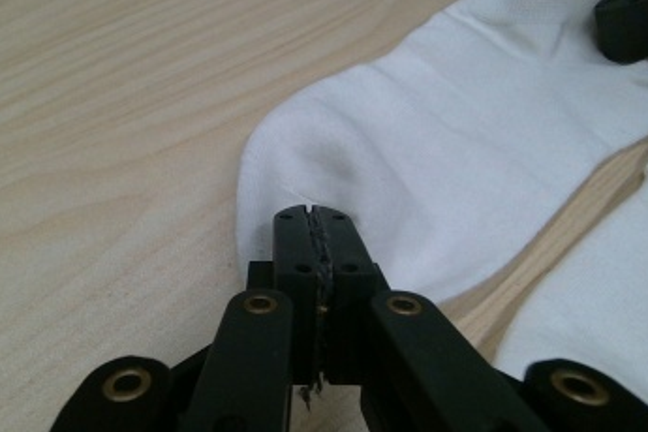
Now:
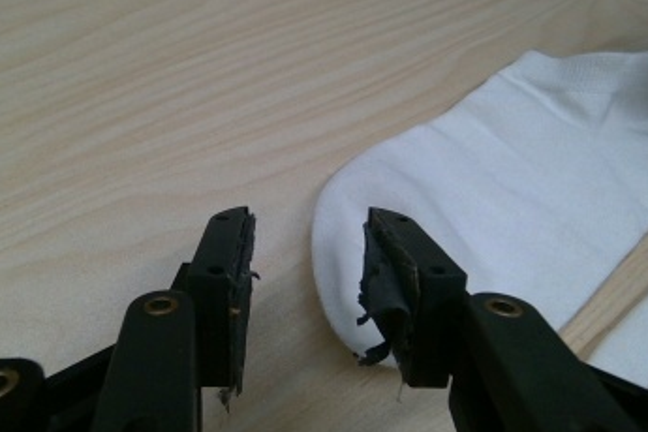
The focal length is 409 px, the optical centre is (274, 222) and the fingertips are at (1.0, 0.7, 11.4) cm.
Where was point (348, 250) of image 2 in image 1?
[276, 203]
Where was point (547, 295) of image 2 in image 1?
[492, 235]
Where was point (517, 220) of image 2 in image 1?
[462, 160]
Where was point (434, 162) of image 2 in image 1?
[375, 104]
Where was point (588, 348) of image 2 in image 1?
[528, 289]
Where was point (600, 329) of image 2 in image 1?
[540, 270]
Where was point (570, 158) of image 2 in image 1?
[517, 93]
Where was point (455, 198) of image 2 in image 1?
[396, 140]
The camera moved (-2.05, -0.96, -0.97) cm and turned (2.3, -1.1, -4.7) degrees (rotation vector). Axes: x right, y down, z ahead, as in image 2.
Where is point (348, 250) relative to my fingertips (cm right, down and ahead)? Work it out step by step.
Same point in image 1: (276, 203)
Lens distortion: small
Without the rotation = (276, 203) rotated by (-2.3, 1.1, 4.7) degrees = (285, 220)
Parallax in x = 285 - 348 = -63 px
Pixels from centre = 285 - 274 = 11 px
Depth = (focal length * move right - pixels from centre * move ahead) / parallax = (409 * (-2.05) - 11 * (-0.97)) / (-63) = (-838.45 - (-10.67)) / (-63) = -827.78 / (-63) = 13.1 cm
Right of the camera = (x - centre x) * depth / focal length = (348 - 274) * 13.1 / 409 = 2.4 cm
Down from the camera = (y - centre y) * depth / focal length = (250 - 222) * 13.1 / 409 = 0.9 cm
Offset = (right, down, depth) - fingertips = (2.4, 0.9, 13.1) - (1.0, 0.7, 11.4) = (1.4, 0.2, 1.7) cm
Would the fingertips close on that exact spot? no
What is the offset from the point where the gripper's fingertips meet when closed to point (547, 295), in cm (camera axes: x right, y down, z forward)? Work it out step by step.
Same point in image 1: (492, 235)
Lens distortion: small
Without the rotation = (492, 235) rotated by (-2.3, 1.1, 4.7) degrees = (500, 270)
Parallax in x = 500 - 547 = -47 px
Pixels from centre = 500 - 274 = 226 px
Depth = (focal length * move right - pixels from centre * move ahead) / parallax = (409 * (-2.05) - 226 * (-0.97)) / (-47) = (-838.45 - (-219.22)) / (-47) = -619.23 / (-47) = 13.2 cm
Right of the camera = (x - centre x) * depth / focal length = (547 - 274) * 13.2 / 409 = 8.8 cm
Down from the camera = (y - centre y) * depth / focal length = (295 - 222) * 13.2 / 409 = 2.4 cm
Offset = (right, down, depth) - fingertips = (8.8, 2.4, 13.2) - (1.0, 0.7, 11.4) = (7.8, 1.7, 1.8) cm
Would the fingertips close on that exact spot? no
